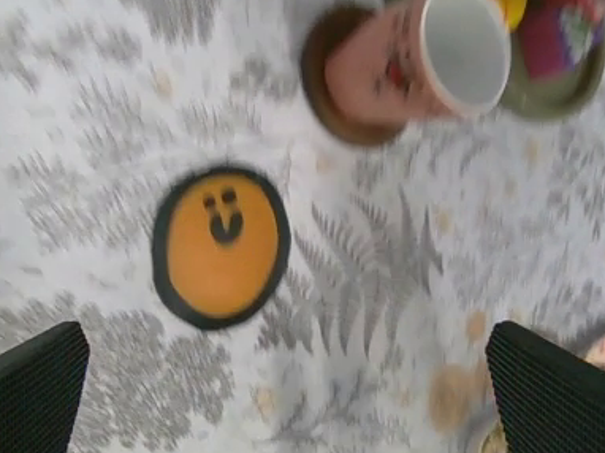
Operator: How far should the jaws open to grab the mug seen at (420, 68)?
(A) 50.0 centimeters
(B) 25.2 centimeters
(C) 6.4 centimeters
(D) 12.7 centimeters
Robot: C
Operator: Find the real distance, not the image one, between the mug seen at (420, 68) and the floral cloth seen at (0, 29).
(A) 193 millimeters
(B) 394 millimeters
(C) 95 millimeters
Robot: A
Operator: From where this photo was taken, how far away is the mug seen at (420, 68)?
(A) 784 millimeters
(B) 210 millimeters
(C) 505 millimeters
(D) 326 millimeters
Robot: D
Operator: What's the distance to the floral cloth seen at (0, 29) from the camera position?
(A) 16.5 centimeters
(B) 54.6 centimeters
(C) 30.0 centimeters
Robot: C
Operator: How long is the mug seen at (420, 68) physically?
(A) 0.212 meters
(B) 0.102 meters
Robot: B
